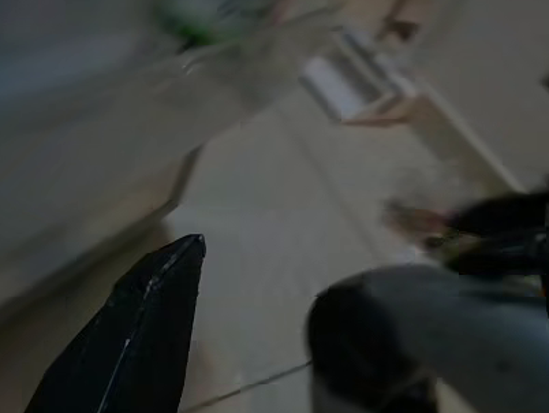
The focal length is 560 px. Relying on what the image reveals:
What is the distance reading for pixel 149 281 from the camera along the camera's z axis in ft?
0.294

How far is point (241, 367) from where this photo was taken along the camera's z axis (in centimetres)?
82.1

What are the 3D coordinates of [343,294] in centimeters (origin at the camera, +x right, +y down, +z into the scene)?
(5.0, 6.4, 40.3)

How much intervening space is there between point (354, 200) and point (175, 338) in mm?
933

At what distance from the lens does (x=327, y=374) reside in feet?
1.377

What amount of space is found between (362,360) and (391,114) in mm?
901

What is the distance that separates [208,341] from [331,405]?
42.3 cm

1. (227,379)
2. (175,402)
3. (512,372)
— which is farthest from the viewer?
(227,379)

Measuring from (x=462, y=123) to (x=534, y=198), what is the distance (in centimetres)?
84.8

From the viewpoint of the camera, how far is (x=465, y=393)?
0.322 metres

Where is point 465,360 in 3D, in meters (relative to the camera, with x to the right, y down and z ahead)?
(0.110, 0.089, 0.316)

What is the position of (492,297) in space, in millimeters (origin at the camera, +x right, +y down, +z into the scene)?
(128, 53, 317)

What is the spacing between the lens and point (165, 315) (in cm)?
9.0

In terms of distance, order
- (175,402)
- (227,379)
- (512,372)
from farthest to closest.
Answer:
(227,379)
(512,372)
(175,402)

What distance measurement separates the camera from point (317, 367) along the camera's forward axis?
0.427 m

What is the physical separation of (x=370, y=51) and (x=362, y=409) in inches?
38.05

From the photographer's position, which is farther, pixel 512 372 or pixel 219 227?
pixel 219 227

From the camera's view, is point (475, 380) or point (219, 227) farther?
point (219, 227)

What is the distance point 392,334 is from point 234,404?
49.4 centimetres

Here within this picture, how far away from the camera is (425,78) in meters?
1.194

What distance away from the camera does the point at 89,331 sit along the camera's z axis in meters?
0.081

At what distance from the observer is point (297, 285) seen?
2.901 feet
